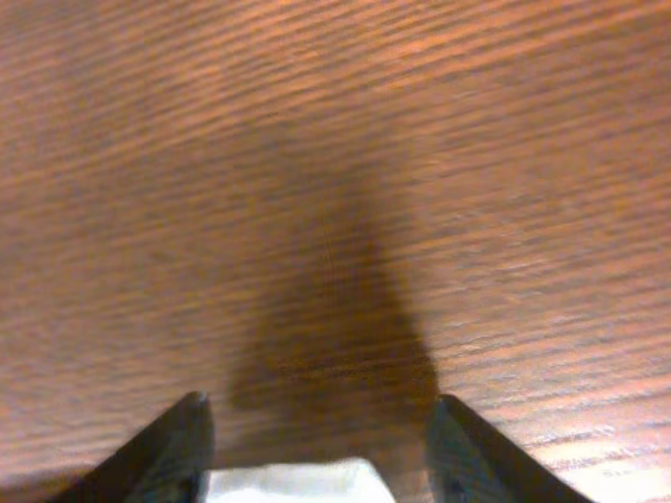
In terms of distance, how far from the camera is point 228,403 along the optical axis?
0.341ft

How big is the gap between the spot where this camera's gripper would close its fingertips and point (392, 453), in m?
0.020

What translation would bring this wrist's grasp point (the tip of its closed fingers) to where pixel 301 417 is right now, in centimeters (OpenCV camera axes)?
(-0.4, 0.3, 0.8)

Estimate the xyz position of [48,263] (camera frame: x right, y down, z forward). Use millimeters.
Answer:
(-70, 3, 107)

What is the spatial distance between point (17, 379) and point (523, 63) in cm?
13.9

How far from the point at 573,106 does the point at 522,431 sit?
7.1cm

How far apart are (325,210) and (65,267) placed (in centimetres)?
6.4

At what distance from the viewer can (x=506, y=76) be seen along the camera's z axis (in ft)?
0.326

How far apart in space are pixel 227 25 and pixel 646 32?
0.300 ft

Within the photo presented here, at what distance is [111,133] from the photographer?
106 millimetres

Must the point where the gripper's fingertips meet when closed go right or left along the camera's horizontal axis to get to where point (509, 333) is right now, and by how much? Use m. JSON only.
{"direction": "right", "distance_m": 0.041}

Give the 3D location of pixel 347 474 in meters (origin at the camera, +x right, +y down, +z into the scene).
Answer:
(0.003, 0.049, 0.100)

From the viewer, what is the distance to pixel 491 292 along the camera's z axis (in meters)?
0.100

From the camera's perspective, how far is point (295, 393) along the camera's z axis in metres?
0.103

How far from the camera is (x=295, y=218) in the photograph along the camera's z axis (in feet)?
0.337

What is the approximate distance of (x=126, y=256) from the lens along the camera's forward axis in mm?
106

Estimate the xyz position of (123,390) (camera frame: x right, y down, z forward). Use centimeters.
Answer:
(-5.0, 3.3, 10.6)

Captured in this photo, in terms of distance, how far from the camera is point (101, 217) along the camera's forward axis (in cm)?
10.6

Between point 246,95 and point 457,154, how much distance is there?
5.0cm

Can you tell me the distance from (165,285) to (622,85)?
0.361 ft

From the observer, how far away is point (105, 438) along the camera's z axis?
10.6cm
